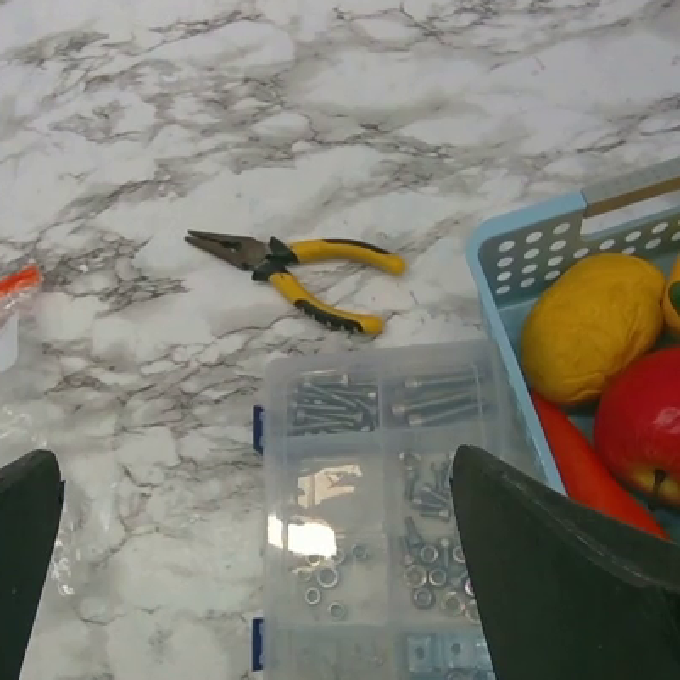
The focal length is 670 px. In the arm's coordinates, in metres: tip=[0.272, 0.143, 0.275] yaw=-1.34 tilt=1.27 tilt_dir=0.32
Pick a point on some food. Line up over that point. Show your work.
Food: pixel (658, 423)
Where the gripper would land: (387, 574)
Offset right in the picture ≈ 0.137 m
Offset up in the picture ≈ 0.057 m
Picture right, in the arm's axes = (cos(yaw), sin(yaw)) = (cos(-1.34), sin(-1.34)) = (0.229, -0.973)
Picture up, in the arm's axes = (-sin(yaw), cos(yaw)) = (0.973, 0.229)
Move = offset right × picture right + offset up × picture up = 0.137 × (0.229, -0.973) + 0.057 × (0.973, 0.229) = (0.087, -0.120) m
New position = tip + move = (0.272, 0.143) + (0.087, -0.120) = (0.359, 0.023) m
Distance to move = √(0.087² + (-0.120)²) = 0.148 m
Already lined up (within 0.02 m)? 0.148 ≥ 0.02, so no
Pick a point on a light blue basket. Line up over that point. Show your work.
Light blue basket: pixel (531, 253)
Where the gripper would land: (387, 574)
Offset right in the picture ≈ 0.095 m
Offset up in the picture ≈ 0.161 m
Picture right, in the arm's axes = (cos(yaw), sin(yaw)) = (cos(-1.34), sin(-1.34)) = (0.229, -0.973)
Picture up, in the arm's axes = (-sin(yaw), cos(yaw)) = (0.973, 0.229)
Move = offset right × picture right + offset up × picture up = 0.095 × (0.229, -0.973) + 0.161 × (0.973, 0.229) = (0.178, -0.056) m
New position = tip + move = (0.272, 0.143) + (0.178, -0.056) = (0.450, 0.087) m
Distance to move = √(0.178² + (-0.056)²) = 0.187 m
Already lined up (within 0.02 m)? 0.187 ≥ 0.02, so no
